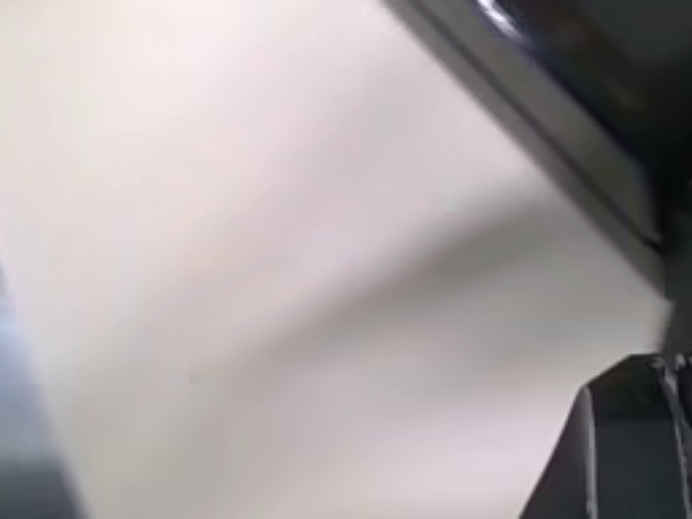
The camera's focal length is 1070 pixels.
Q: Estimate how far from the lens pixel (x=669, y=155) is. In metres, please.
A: 0.088 metres
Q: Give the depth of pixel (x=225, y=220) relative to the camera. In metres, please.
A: 0.157 metres
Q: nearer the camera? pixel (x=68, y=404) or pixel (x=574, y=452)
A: Pixel (x=574, y=452)
